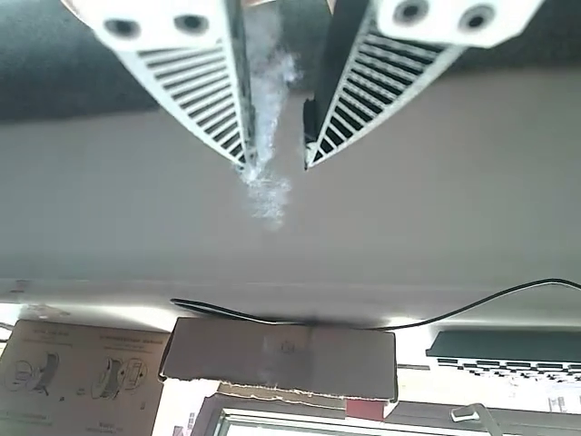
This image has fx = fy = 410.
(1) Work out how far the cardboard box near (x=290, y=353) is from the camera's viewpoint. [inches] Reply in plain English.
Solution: Around 12.2 inches.
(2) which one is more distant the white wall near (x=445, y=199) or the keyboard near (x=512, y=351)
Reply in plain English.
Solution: The white wall is the farther one.
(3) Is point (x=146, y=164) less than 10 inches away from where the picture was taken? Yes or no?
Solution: No.
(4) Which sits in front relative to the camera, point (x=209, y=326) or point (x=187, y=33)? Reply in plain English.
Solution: Point (x=187, y=33) is closer to the camera.
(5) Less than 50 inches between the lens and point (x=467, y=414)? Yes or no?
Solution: Yes.
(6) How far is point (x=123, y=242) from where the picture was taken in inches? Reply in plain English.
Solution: 16.6 inches, roughly.
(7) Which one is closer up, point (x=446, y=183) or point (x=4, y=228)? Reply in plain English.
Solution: Point (x=446, y=183) is closest.
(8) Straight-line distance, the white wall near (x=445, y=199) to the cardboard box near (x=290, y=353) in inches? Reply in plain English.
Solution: That's roughly 7.7 inches.
